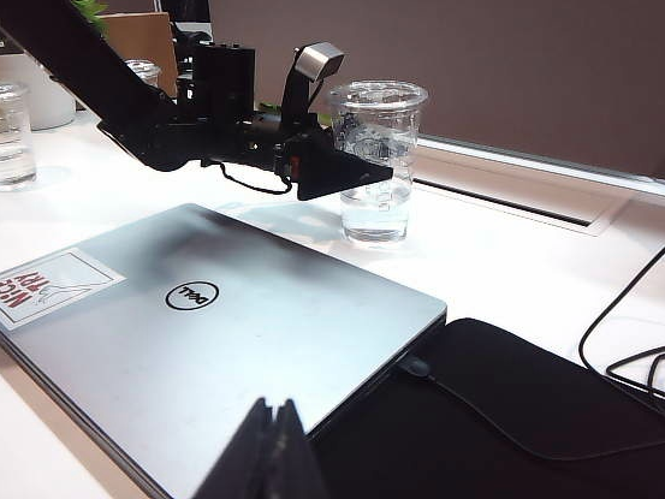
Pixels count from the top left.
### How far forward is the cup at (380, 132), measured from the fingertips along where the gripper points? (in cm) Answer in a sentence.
In the gripper's forward direction, the gap from the tips to the cup at (380, 132) measures 38.3 cm.

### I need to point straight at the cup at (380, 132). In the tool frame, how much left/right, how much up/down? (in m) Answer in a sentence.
In the gripper's frame, pointing the fingers straight at the cup at (380, 132) calls for a shift of 0.047 m right and 0.112 m down.

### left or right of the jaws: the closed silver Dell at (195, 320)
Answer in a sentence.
To reach the closed silver Dell at (195, 320), the hand has to go left.

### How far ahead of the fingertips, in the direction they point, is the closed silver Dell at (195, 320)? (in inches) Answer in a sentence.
Looking down the gripper's axis, the fingertips are behind the closed silver Dell at (195, 320) by 9.0 in.

